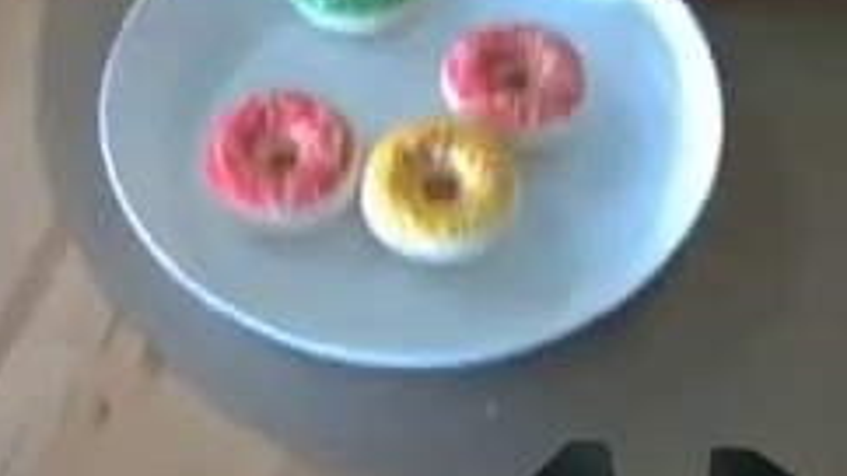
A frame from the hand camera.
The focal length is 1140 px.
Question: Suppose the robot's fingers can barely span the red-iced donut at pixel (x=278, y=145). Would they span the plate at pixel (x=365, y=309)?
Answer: no

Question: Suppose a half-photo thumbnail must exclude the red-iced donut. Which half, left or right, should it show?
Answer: right

